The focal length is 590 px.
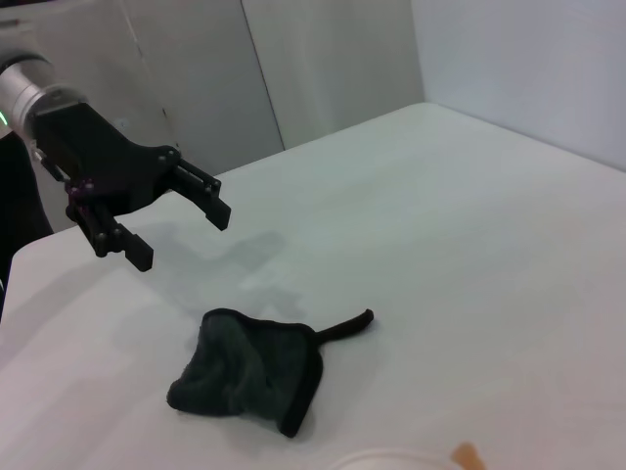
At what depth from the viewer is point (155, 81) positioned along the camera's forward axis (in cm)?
193.1

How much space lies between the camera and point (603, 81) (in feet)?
1.784

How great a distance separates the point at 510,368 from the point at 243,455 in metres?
0.180

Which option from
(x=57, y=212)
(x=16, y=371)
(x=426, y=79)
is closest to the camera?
(x=16, y=371)

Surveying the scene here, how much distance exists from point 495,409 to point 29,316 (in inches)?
17.41

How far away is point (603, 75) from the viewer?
54.2cm

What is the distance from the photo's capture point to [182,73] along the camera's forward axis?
6.331 ft

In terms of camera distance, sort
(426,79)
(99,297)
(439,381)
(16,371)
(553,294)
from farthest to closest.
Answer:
1. (426,79)
2. (99,297)
3. (16,371)
4. (553,294)
5. (439,381)

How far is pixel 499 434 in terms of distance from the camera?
346 millimetres

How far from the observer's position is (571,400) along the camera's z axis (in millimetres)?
356

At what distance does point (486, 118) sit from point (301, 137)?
1.208 metres

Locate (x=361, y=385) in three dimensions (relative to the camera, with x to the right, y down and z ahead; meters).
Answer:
(0.028, 0.100, 0.402)

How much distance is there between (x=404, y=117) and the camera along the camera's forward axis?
0.830 meters

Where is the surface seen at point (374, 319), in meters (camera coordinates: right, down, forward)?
(0.042, 0.064, 0.459)

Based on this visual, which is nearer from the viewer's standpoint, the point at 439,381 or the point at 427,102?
the point at 439,381

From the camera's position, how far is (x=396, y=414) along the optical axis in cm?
37.4

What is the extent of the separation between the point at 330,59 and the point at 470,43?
0.804 m

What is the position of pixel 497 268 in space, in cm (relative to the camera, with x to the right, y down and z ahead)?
(14.4, 2.6, 48.4)

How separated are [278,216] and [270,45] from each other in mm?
1291

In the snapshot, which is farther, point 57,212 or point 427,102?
point 57,212

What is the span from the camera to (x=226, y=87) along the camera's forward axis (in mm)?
1972

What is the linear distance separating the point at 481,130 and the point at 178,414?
49.8cm

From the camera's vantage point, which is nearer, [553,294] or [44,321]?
[553,294]
